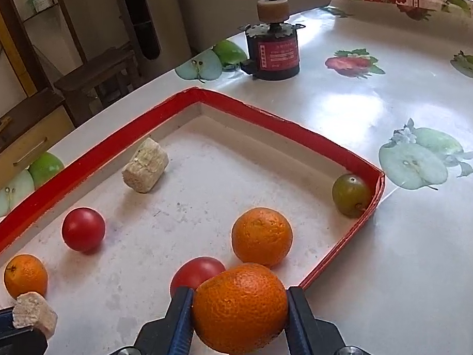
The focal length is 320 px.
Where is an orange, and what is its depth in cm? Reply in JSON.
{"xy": [238, 308], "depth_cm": 10.2}
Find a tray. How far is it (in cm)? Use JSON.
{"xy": [235, 157], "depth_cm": 25.5}
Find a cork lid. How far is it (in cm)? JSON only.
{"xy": [273, 10], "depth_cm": 27.7}
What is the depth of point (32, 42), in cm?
140.0
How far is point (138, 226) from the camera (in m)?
0.23
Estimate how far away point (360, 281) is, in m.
0.17
